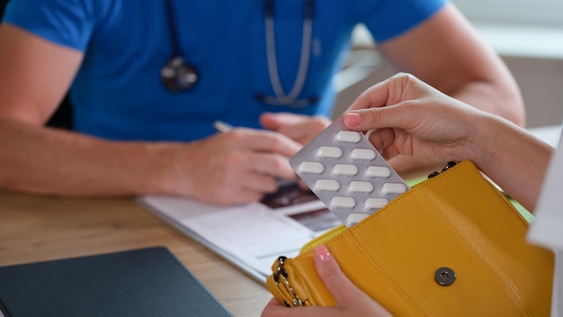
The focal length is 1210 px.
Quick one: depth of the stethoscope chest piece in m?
1.47 m.
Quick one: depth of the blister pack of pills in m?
0.98 m.
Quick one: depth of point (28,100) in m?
1.36 m.
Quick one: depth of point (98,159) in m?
1.30 m.
